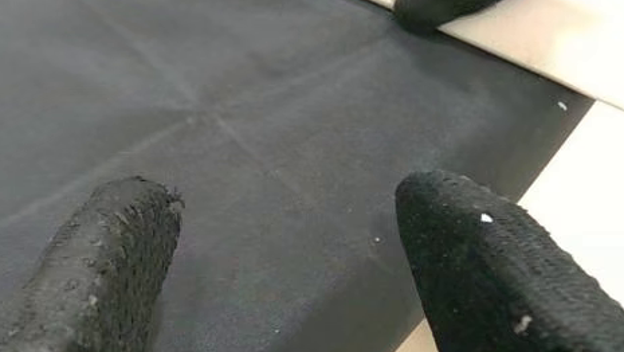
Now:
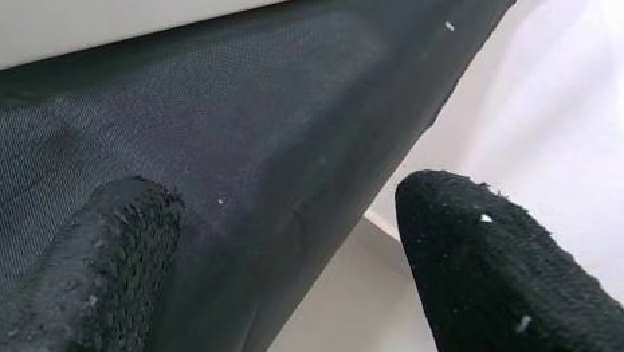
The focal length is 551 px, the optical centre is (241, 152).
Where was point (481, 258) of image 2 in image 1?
on the gripper
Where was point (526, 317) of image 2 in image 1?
on the gripper
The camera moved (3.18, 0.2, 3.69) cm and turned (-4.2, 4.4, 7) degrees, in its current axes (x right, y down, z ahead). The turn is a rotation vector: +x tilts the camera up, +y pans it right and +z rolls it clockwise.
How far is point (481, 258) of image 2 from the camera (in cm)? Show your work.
Match in image 1: it moves with the camera, so can't triangulate
Depth ~ 7.3 cm
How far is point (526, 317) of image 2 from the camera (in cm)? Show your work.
Match in image 1: it moves with the camera, so can't triangulate
Depth ~ 6.3 cm
